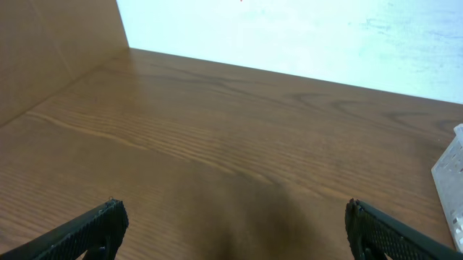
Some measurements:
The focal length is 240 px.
Aligning the TCP with the white basket at pixel column 447, row 169 requires a shift to the right.
The forward offset of the white basket at pixel column 447, row 169 from the gripper's fingertips along the tool axis is 21.2 cm.
